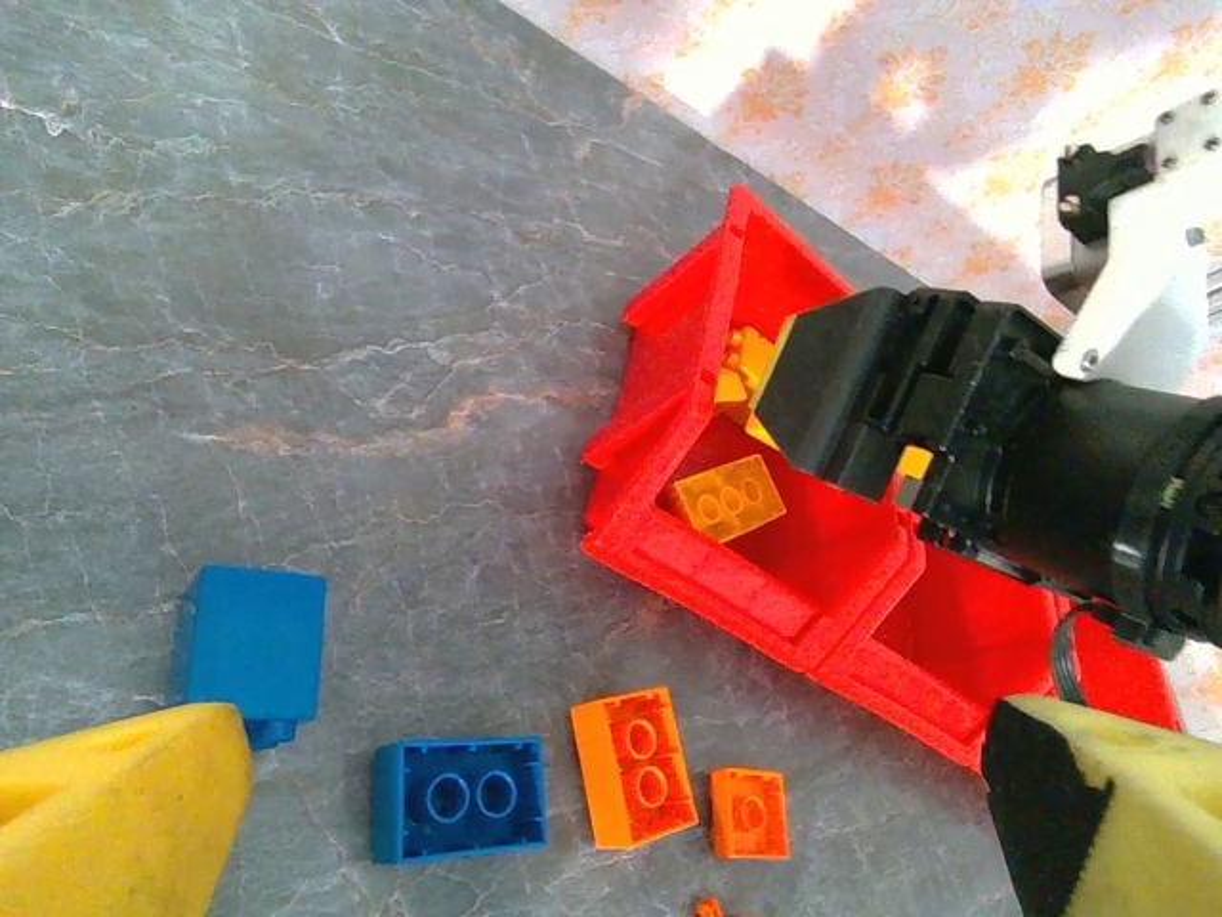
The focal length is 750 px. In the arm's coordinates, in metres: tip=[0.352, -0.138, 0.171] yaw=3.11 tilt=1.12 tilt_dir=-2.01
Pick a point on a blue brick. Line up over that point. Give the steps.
Blue brick: pixel (464, 797)
Spot straight below the gripper: (251, 819)
Error right in the image ≈ 0.052 m
Error up in the image ≈ 0.007 m
Image right, in the arm's axes = (cos(yaw), sin(yaw)) = (cos(3.11), sin(3.11)) = (-1.000, 0.032)
Image up, in the arm's axes = (-sin(yaw), cos(yaw)) = (-0.032, -1.000)
Move = error right × image right + error up × image up = 0.052 × (-1.000, 0.032) + 0.007 × (-0.032, -1.000) = (-0.052, -0.005) m
New position = tip + move = (0.352, -0.138) + (-0.052, -0.005) = (0.300, -0.143) m
Distance to move = √((-0.052)² + (-0.005)²) = 0.052 m
Lined up already (within 0.02 m)? 0.052 ≥ 0.02, so no
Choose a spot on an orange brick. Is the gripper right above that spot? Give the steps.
Orange brick: pixel (631, 753)
Spot straight below the gripper: (251, 819)
Error right in the image ≈ 0.114 m
Error up in the image ≈ 0.025 m
Image right, in the arm's axes = (cos(yaw), sin(yaw)) = (cos(3.11), sin(3.11)) = (-1.000, 0.032)
Image up, in the arm's axes = (-sin(yaw), cos(yaw)) = (-0.032, -1.000)
Move = error right × image right + error up × image up = 0.114 × (-1.000, 0.032) + 0.025 × (-0.032, -1.000) = (-0.115, -0.021) m
New position = tip + move = (0.352, -0.138) + (-0.115, -0.021) = (0.237, -0.159) m
Distance to move = √((-0.115)² + (-0.021)²) = 0.117 m
Lined up (within 0.02 m)? 0.117 ≥ 0.02, so no
